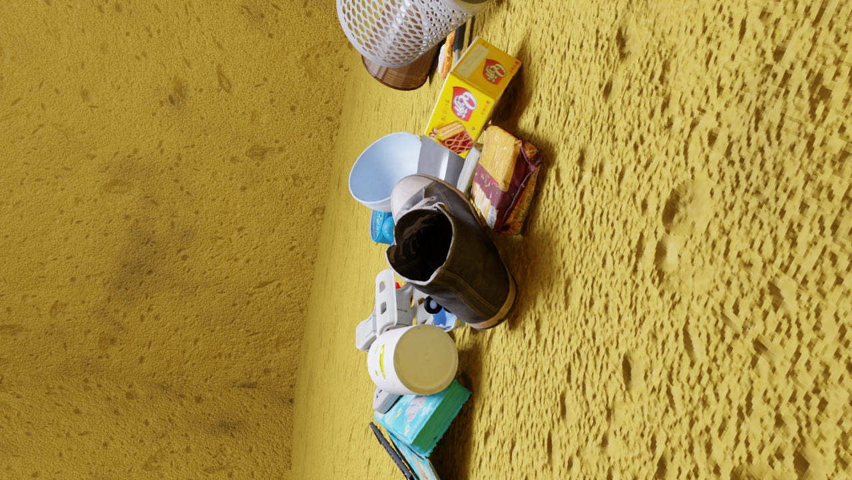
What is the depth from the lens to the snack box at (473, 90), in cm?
71.4
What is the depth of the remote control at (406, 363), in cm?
84.6
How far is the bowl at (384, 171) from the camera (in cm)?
105.7
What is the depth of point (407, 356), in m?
0.69
